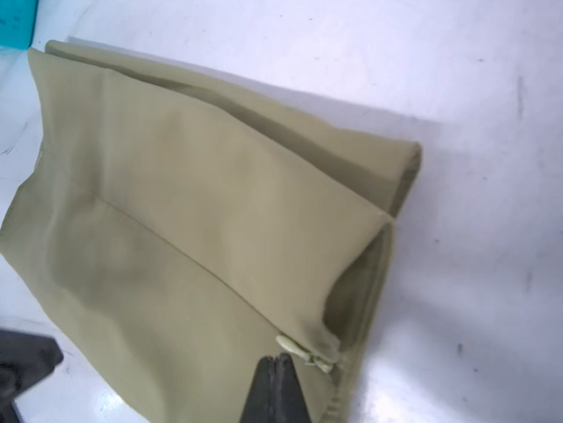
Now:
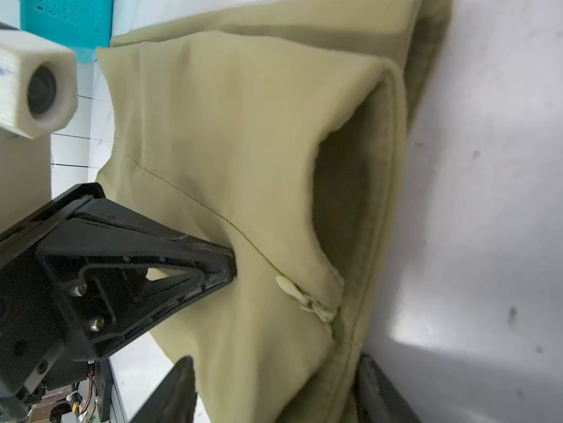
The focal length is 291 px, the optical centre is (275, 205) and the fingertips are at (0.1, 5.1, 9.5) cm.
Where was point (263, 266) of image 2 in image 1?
[261, 323]
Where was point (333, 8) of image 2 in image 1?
[341, 143]
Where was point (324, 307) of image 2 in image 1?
[325, 361]
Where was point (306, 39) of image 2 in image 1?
[322, 163]
